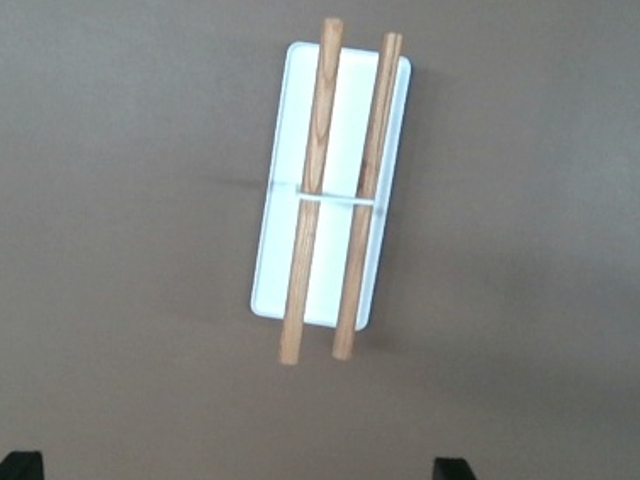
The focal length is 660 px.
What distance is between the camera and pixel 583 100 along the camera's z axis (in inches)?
22.56

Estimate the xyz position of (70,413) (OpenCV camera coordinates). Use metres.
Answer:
(-0.236, 0.163, 0.605)

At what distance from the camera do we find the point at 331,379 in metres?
0.60

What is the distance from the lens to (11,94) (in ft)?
1.86

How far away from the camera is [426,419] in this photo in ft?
2.00

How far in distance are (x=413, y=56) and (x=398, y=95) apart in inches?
1.48

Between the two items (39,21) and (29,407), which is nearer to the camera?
(39,21)

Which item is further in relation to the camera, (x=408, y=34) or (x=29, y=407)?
(x=29, y=407)

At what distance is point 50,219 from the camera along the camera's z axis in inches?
22.86

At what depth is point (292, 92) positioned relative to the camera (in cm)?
56.1

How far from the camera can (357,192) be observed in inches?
19.28

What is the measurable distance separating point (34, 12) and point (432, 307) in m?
0.43

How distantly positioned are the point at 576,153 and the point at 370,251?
0.20m

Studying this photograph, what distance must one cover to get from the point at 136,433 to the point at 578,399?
408 millimetres

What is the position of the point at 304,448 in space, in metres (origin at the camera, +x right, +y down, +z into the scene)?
(-0.015, 0.195, 0.612)

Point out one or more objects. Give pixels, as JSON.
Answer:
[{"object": "white tray", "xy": [294, 199]}]

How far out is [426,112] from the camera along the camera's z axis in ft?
1.88
